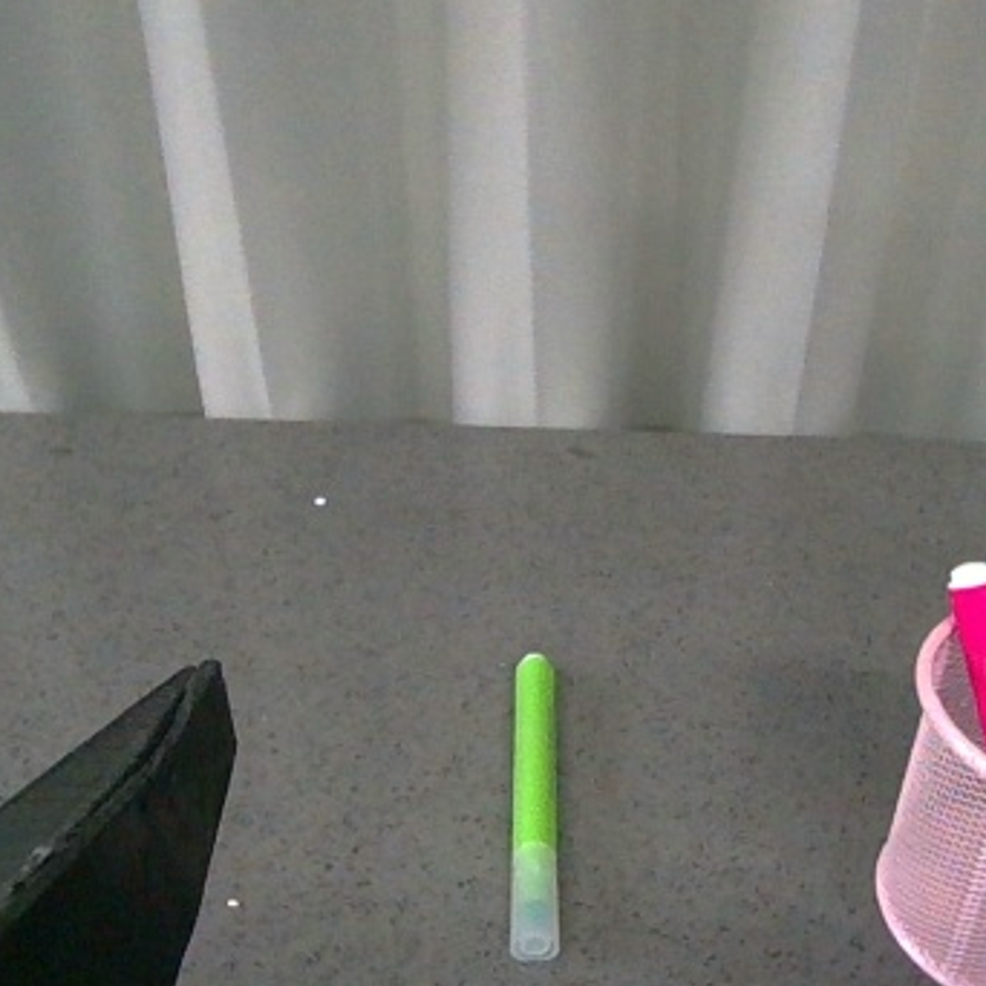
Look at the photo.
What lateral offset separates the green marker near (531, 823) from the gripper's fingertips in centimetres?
2 centimetres left

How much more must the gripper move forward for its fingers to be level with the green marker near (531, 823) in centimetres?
Roughly 21 centimetres

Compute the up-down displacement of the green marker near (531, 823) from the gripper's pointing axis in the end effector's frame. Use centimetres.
24 centimetres down

